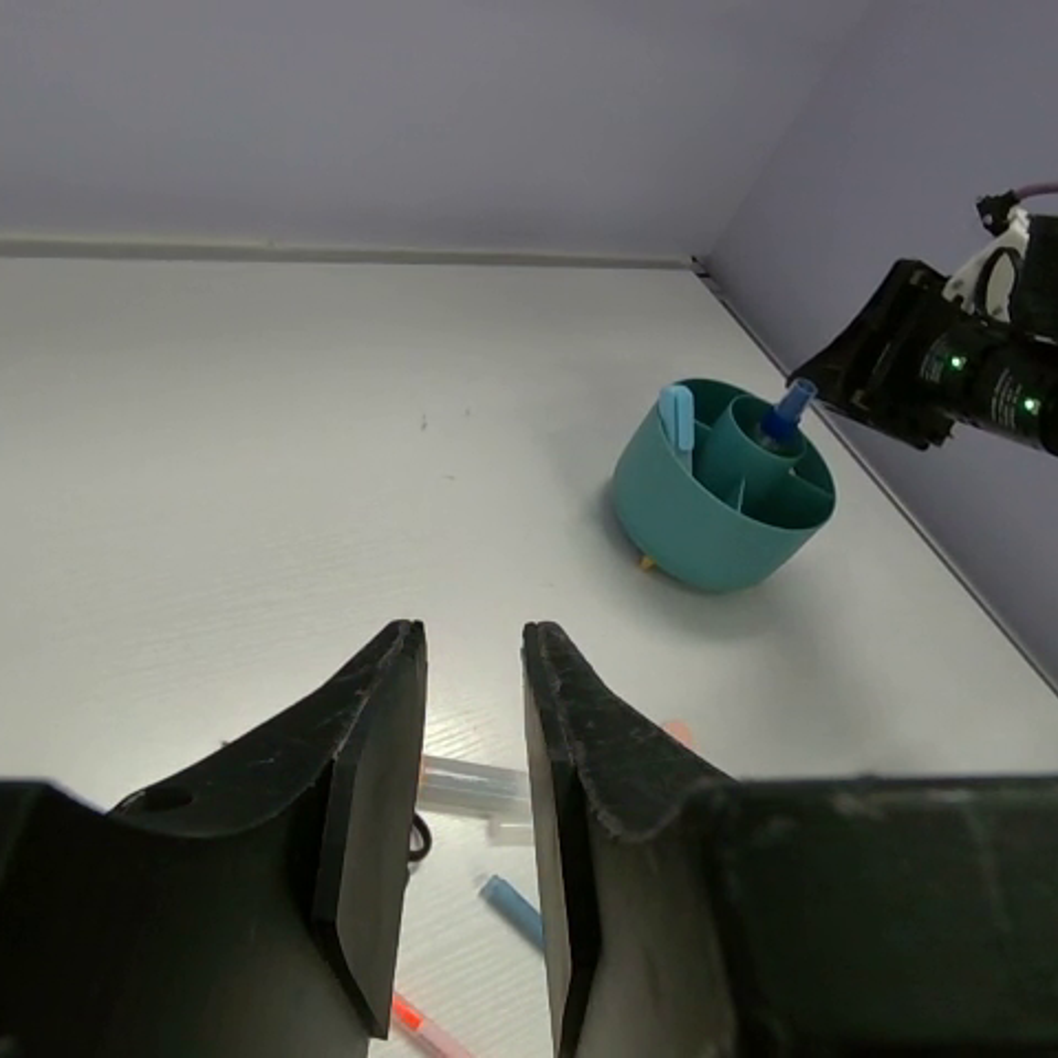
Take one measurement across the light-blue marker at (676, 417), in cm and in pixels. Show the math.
Real size ≈ 5.1 cm
Opposite edges: (673, 384), (680, 456)
Size in pixels = √((680 − 673)² + (456 − 384)²) = 72 px
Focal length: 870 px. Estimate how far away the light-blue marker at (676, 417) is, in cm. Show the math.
Depth = focal length × real size ÷ size in pixels = 870 × 5.1 ÷ 72 = 61.6 cm
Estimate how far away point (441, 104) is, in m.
0.71
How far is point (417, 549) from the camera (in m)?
0.56
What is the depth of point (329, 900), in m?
0.07
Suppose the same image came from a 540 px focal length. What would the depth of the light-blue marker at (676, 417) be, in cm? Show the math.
Depth = focal length × real size ÷ size in pixels = 540 × 5.1 ÷ 72 = 38.2 cm
